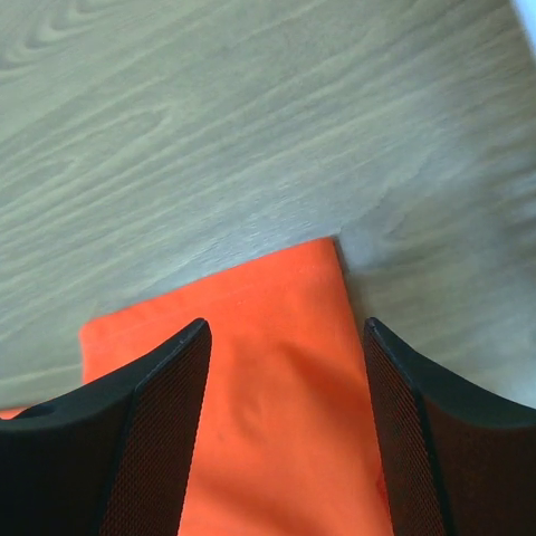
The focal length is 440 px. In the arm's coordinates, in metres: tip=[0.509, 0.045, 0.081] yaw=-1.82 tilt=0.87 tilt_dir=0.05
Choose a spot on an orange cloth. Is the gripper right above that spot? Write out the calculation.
Orange cloth: at (288, 466)
Going straight down, the gripper lands at: (327, 307)
Offset right in the image ≈ -0.012 m
Offset up in the image ≈ -0.067 m
Image right, in the arm's axes = (cos(yaw), sin(yaw)) = (cos(-1.82), sin(-1.82)) = (-0.247, -0.969)
Image up, in the arm's axes = (-sin(yaw), cos(yaw)) = (0.969, -0.247)
Move = offset right × image right + offset up × image up = -0.012 × (-0.247, -0.969) + (-0.067) × (0.969, -0.247) = (-0.062, 0.028) m
Goal = tip + move = (0.509, 0.045) + (-0.062, 0.028) = (0.447, 0.073) m
Length of the move = √((-0.062)² + 0.028²) = 0.068 m
Lined up (within 0.02 m)? 0.068 ≥ 0.02, so no
